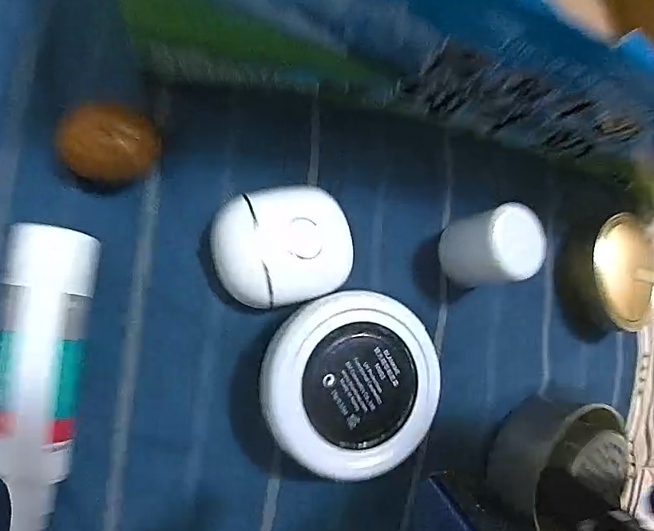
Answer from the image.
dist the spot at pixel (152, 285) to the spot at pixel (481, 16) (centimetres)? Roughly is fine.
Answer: 15 cm.
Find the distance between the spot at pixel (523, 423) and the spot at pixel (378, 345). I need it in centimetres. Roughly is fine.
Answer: 9 cm.
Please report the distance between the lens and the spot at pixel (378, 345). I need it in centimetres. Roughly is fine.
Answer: 18 cm.
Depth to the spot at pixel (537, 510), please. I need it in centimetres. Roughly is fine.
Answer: 18 cm.
